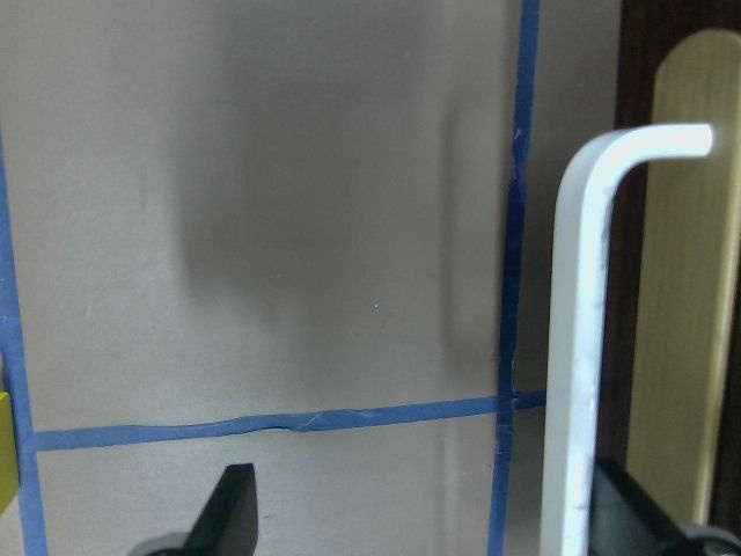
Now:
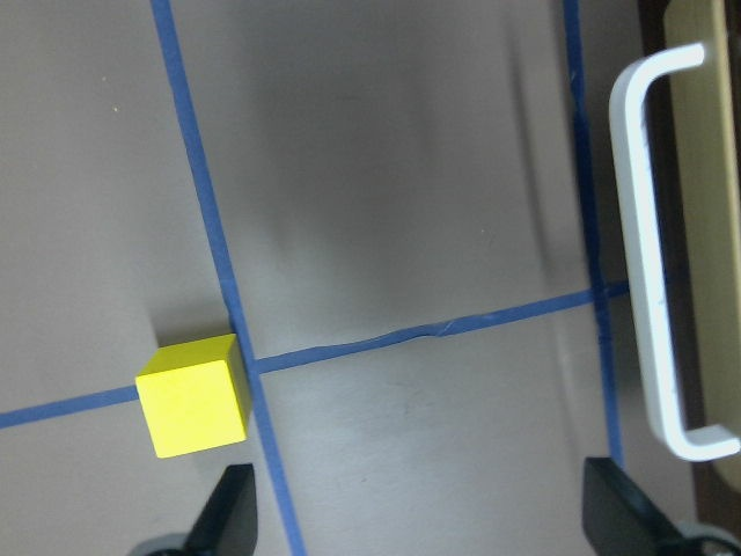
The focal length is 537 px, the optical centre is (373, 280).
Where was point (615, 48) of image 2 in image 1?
[572, 111]
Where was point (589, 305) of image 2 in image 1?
[491, 415]
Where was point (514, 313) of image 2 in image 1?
[399, 414]
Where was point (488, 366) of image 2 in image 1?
[355, 476]
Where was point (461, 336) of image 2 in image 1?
[326, 434]
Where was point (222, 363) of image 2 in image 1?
out of view
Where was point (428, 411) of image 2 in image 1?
[269, 525]
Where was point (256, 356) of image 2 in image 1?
[35, 426]
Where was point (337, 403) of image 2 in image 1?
[144, 502]
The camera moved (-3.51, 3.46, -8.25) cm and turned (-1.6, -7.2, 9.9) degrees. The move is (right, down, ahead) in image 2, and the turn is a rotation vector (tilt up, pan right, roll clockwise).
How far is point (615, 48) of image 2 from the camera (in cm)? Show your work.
Match in image 1: (572, 111)
Lens distortion: small
Corrected for the turn = (572, 111) rotated by (1.6, 7.2, -9.9) degrees = (619, 45)
Disparity in x = 619 − 615 = 4 px, too small to triangulate
Estimated depth ≈ 34.2 cm
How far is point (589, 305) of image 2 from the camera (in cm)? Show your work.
Match in image 1: (491, 415)
Lens distortion: small
Corrected for the turn = (491, 415) rotated by (1.6, 7.2, -9.9) degrees = (584, 375)
Disparity in y = 375 − 305 = 70 px
Pixels from centre = 375 − 280 = 95 px
Depth = (focal length × move down − pixels from centre × move ahead) / disparity = (537 × 3.46 − 95 × (-8.25)) / 70 = (1858.02 − (-783.75)) / 70 = 2641.77 / 70 = 37.7 cm
